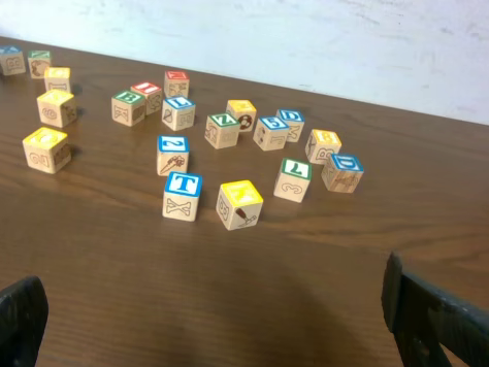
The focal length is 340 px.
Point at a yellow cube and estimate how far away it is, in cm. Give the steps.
Position in the image: (238, 200)
Endpoints: (239, 180), (239, 228)
Size in the image = 228 - 180 = 48 px
True size ~ 4.2 cm
Depth = focal length * true size / size in the image = 340 * 4.2 / 48 = 29.8 cm
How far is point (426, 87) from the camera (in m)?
0.54
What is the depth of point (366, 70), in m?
0.54
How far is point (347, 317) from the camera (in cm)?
24.5
